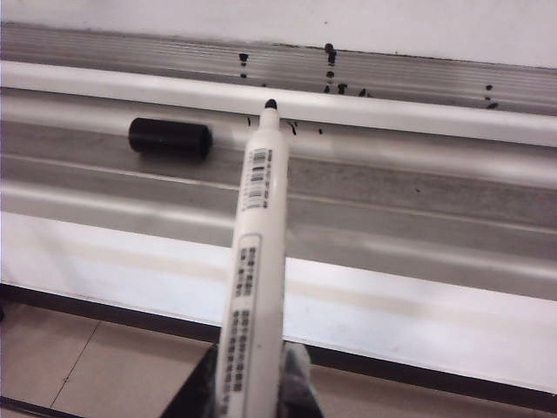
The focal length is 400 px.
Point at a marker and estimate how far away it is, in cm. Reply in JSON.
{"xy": [250, 346], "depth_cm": 8.8}
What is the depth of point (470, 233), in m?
0.140
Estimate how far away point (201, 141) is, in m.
0.168
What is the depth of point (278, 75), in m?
0.167
